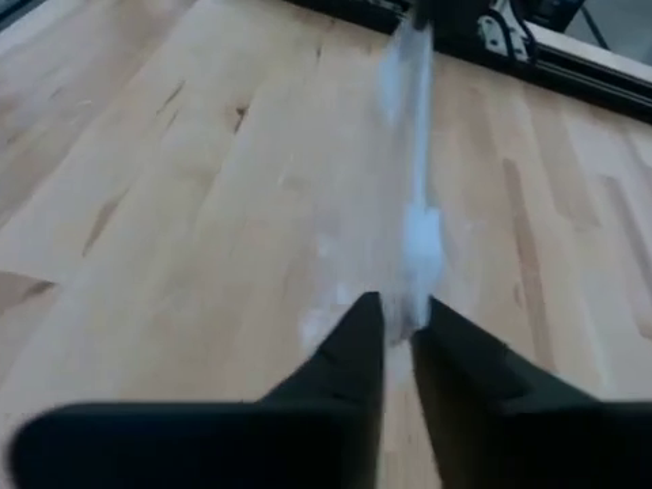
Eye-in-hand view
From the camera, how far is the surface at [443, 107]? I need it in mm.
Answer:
It's about 419 millimeters away.
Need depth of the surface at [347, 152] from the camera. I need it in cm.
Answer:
I'd say 34 centimeters.
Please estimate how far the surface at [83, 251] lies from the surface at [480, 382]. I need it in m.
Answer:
That's roughly 0.23 meters.
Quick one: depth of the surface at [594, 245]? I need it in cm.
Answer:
The surface at [594, 245] sits about 34 centimeters away.
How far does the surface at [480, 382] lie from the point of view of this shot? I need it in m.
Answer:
Maybe 0.06 meters.
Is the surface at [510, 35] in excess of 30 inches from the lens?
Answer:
no
